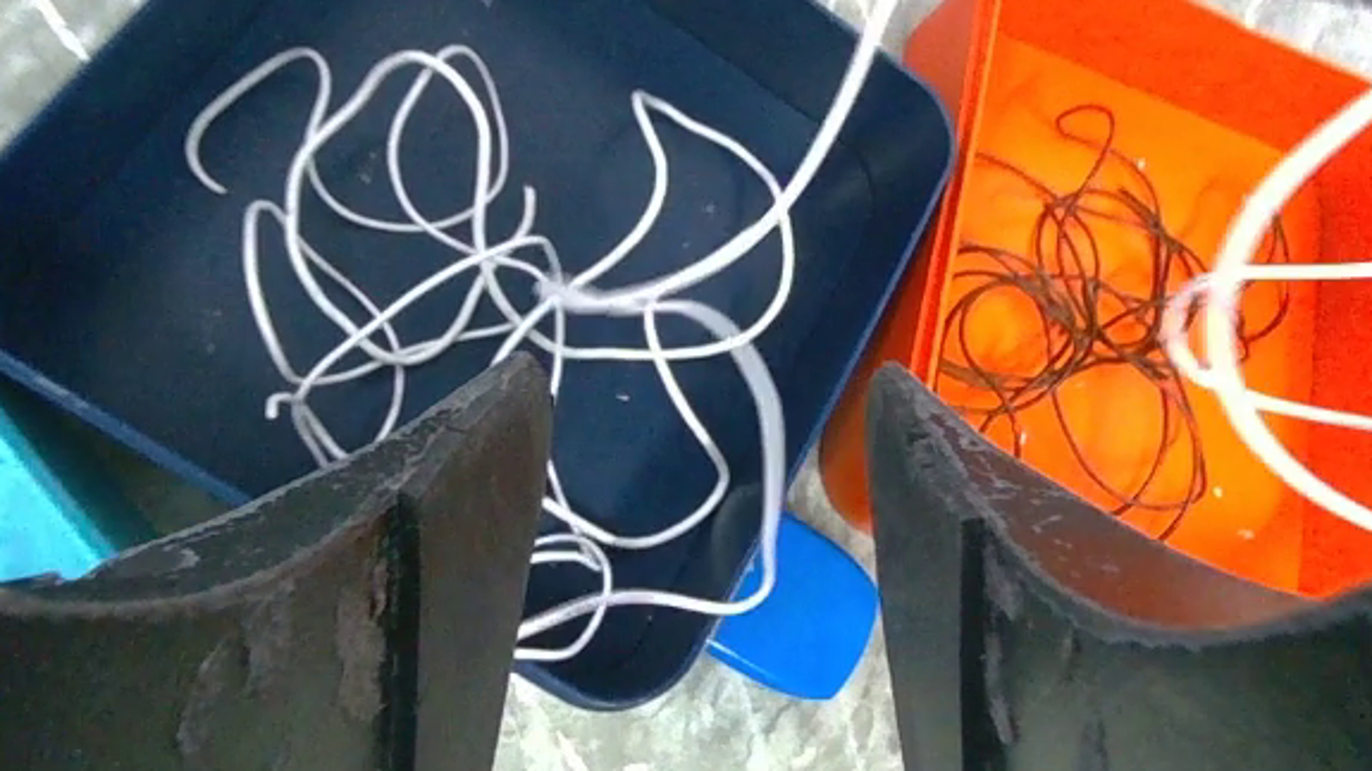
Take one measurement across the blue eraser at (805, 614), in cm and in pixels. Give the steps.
Real size ≈ 4.0 cm
Endpoints: (764, 684), (842, 553)
Size in the image = √((842 - 764)² + (684 - 553)²) = 152 px
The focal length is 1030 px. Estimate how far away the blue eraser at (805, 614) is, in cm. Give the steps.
Distance from the camera = focal length · real size / size in the image = 1030 · 4.0 / 152 = 27.1 cm
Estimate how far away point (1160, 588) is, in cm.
6.9
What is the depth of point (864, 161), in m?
0.33
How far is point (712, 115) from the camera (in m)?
0.33
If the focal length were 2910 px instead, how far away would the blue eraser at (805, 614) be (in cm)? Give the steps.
Distance from the camera = focal length · real size / size in the image = 2910 · 4.0 / 152 = 76.6 cm
